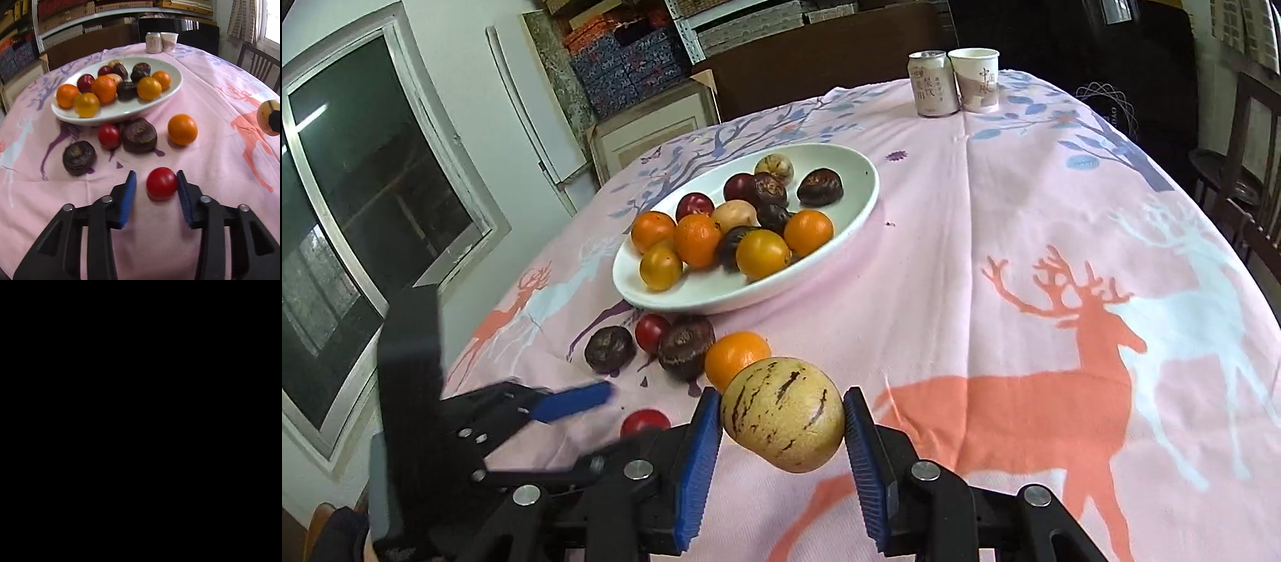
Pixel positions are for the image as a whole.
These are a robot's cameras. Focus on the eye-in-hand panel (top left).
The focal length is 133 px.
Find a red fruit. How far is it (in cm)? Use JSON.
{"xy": [161, 183], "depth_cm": 10.7}
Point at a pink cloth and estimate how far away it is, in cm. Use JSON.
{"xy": [222, 133], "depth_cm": 17.1}
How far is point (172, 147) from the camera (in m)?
0.16
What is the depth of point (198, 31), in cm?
99.5
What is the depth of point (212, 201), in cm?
7.2
